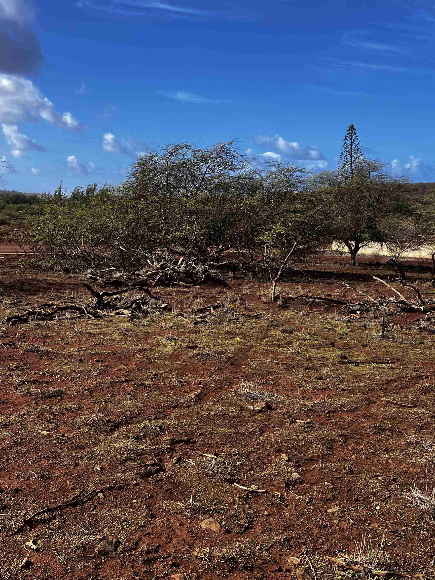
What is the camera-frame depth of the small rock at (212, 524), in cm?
295.5
